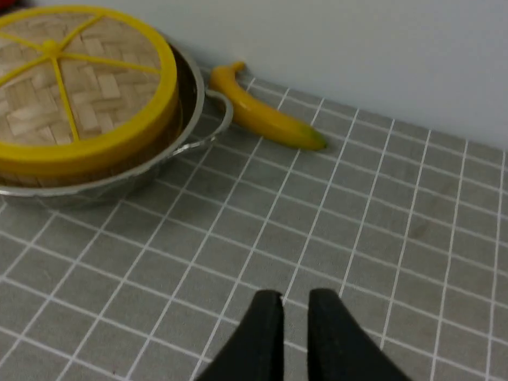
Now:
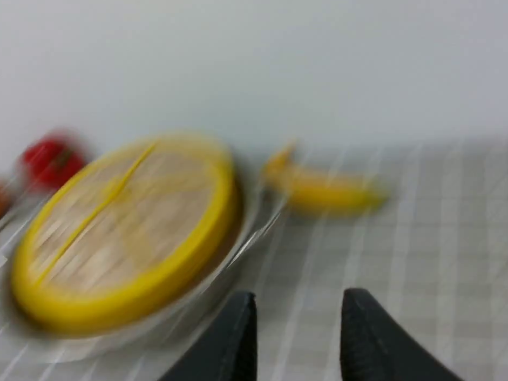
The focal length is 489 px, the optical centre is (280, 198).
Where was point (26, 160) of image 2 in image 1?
out of view
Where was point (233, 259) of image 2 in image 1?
[166, 157]
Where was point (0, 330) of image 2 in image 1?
out of view
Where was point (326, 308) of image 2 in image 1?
[240, 227]
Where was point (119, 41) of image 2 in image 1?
out of view
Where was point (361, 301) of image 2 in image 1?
on the gripper
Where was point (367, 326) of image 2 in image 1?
on the gripper
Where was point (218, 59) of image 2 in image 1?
out of view
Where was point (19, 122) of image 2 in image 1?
out of view
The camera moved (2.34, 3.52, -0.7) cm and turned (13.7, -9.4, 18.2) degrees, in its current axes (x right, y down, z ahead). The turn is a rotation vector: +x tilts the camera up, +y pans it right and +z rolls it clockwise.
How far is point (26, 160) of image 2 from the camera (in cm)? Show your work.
In image 1: out of view, so can't triangulate
Depth by eye ≈ 73.2 cm
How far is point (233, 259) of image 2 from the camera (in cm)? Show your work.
In image 1: (166, 157)
Lens distortion: small
With the camera's turn undone = (166, 157) rotated by (-13.7, 9.4, -18.2) degrees = (258, 297)
Shift in y = 297 - 259 = 38 px
Pixels from centre = 297 - 198 = 99 px
Depth = (focal length * move down - pixels from centre * move ahead) / shift = (489 * 3.52 - 99 * (-0.7)) / 38 = (1721.28 - (-69.3)) / 38 = 1790.58 / 38 = 47.1 cm
